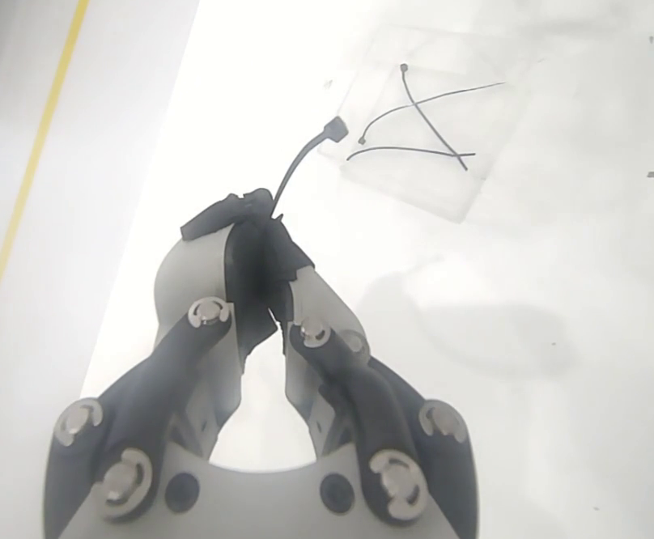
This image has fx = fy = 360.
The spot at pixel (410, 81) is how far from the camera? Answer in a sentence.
The spot at pixel (410, 81) is at a depth of 26.6 cm.
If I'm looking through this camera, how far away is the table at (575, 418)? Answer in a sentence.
From where the picture was taken, the table at (575, 418) is about 22.4 cm away.
